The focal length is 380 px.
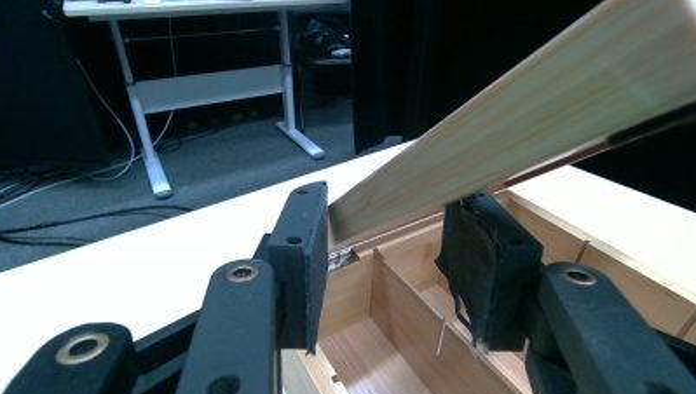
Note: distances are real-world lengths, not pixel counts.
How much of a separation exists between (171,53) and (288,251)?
2.059m

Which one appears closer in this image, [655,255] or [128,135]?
[655,255]

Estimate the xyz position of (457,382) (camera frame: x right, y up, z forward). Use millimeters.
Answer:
(68, -114, 231)

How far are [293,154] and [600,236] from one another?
72.62 inches

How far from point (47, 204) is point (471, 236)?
2.076m

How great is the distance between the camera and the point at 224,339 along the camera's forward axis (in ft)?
0.180

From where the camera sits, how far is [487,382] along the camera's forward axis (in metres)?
0.210

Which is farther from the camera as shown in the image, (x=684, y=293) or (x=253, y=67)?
(x=253, y=67)

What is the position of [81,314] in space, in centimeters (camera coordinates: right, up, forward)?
(-21.6, -9.6, 30.9)

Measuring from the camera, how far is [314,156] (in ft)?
6.758

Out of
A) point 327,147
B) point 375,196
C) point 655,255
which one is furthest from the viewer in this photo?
point 327,147

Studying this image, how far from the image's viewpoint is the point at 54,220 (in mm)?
1578

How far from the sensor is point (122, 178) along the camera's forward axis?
6.133 feet

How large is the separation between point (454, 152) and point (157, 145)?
241.0 centimetres

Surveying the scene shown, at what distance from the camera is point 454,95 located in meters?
1.413

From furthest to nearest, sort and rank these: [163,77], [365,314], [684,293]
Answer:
1. [163,77]
2. [365,314]
3. [684,293]

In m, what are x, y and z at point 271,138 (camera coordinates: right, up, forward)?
(-0.463, 0.353, 2.298)

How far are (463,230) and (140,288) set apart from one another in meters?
0.328

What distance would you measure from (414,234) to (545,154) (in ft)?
0.788

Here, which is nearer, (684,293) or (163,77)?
(684,293)

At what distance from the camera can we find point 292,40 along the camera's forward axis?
2048 millimetres

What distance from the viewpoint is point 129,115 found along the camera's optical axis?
1.995 meters

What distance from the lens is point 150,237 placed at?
393 mm
